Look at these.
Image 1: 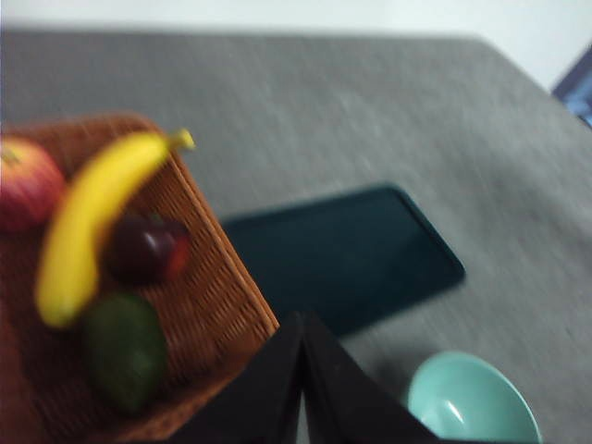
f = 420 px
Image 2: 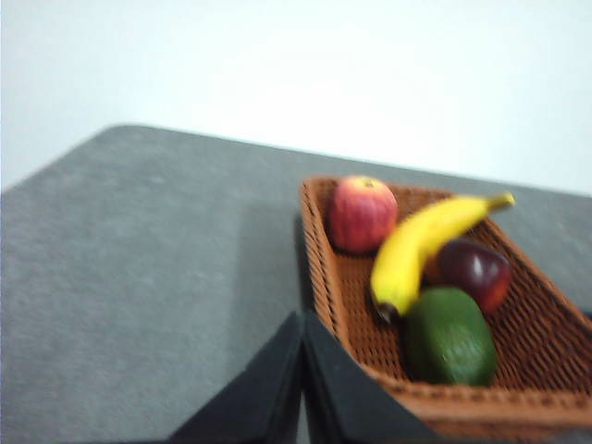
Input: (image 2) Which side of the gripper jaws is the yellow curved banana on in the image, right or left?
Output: Right
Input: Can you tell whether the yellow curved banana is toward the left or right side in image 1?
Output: Left
